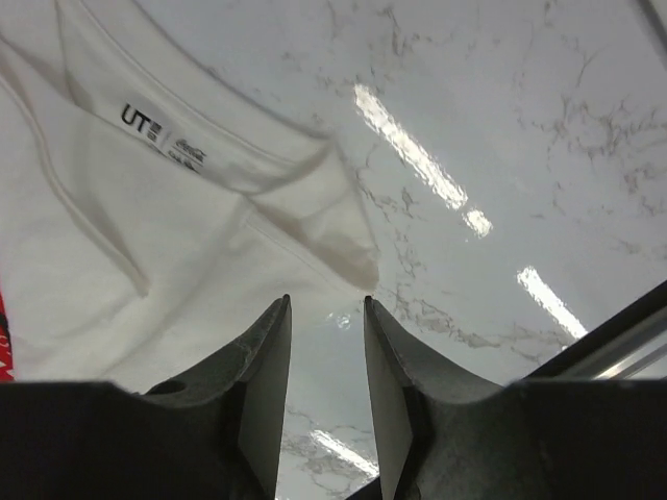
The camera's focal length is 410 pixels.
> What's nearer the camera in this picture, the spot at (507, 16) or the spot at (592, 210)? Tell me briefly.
The closer one is the spot at (507, 16).
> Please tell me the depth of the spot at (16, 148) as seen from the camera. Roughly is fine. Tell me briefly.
It's roughly 22 cm from the lens.
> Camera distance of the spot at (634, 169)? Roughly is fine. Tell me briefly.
Somewhere near 24 cm.
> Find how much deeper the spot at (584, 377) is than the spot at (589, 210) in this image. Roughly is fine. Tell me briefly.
Roughly 6 cm farther from the camera.
